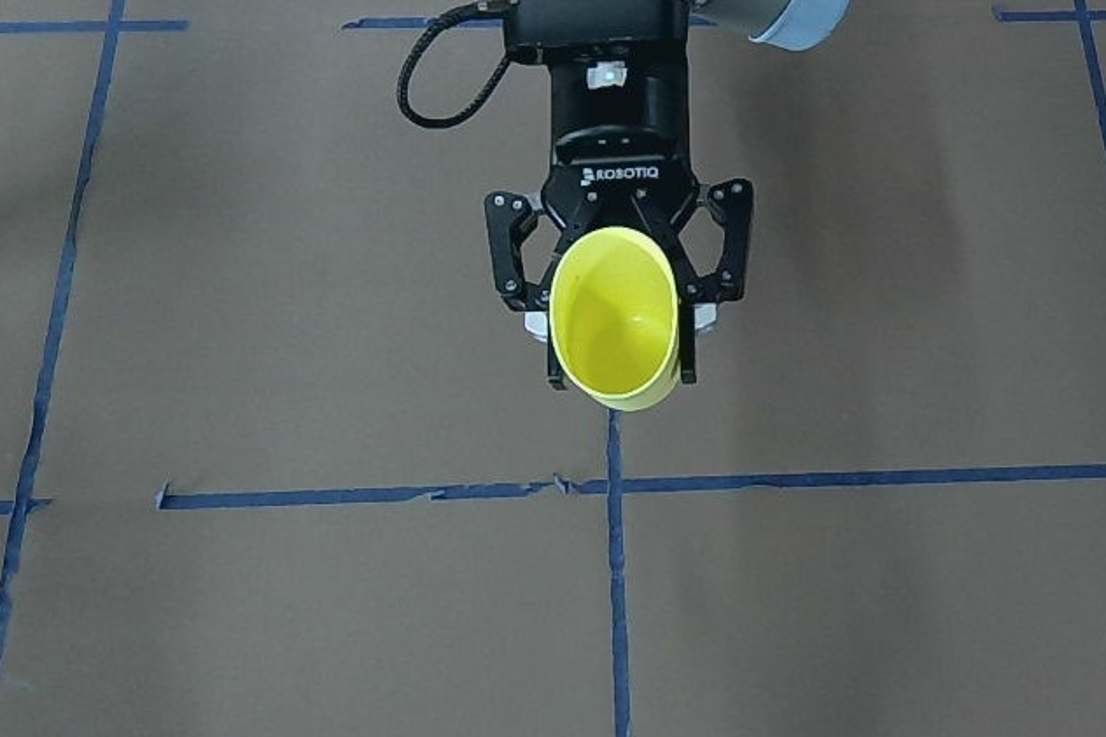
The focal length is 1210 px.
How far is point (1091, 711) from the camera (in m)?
0.784
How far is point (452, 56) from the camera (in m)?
0.974
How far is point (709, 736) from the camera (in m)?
0.770
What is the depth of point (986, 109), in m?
0.974
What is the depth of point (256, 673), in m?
0.776
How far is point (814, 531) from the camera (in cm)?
82.5
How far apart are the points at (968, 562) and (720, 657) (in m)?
0.182
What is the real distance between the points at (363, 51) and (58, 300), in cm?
29.7
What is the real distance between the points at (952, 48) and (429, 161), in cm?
43.8
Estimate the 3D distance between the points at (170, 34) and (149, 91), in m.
0.056
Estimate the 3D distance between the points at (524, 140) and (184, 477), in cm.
35.2
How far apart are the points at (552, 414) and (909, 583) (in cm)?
27.2
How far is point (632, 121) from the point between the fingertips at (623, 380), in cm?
13.2
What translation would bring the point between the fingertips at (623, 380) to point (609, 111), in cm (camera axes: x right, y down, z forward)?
-0.7, -13.7, 0.2
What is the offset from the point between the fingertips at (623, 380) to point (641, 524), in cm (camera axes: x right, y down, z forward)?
-0.1, 10.4, 20.9
